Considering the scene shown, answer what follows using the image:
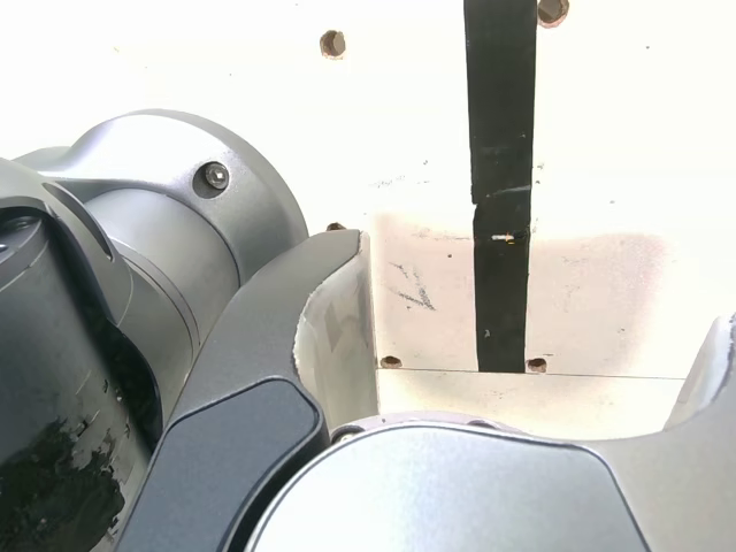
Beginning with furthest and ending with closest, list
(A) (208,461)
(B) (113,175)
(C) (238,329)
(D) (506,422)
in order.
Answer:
(D) (506,422) > (B) (113,175) > (C) (238,329) > (A) (208,461)

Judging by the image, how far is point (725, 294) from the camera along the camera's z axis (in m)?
0.160

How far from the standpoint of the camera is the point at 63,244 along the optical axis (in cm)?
9.5

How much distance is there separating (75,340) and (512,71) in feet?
0.450

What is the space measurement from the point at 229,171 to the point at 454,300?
100mm

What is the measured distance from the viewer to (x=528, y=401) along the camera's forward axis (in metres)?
0.209

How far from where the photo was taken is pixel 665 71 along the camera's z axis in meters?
0.127

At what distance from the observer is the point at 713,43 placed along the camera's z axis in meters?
0.121

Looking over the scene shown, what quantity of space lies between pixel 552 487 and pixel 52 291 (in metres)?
0.097

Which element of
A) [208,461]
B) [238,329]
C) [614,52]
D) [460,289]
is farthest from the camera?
[460,289]

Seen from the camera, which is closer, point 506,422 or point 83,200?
point 83,200

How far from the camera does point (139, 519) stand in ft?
0.192

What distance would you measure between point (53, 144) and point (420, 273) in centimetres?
15.7

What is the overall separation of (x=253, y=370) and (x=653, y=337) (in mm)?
167

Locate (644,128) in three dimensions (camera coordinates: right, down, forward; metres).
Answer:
(0.086, -0.045, 0.136)

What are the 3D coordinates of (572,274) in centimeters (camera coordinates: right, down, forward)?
(7.8, -0.1, 16.8)

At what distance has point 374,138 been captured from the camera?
154 mm

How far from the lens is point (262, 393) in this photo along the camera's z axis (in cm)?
7.2

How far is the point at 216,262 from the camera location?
0.512 feet

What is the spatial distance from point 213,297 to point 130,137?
0.064m

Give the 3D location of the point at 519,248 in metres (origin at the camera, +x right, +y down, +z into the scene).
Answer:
(0.057, -0.010, 0.166)

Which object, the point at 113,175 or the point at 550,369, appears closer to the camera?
the point at 113,175

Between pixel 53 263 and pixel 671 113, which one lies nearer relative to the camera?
pixel 53 263
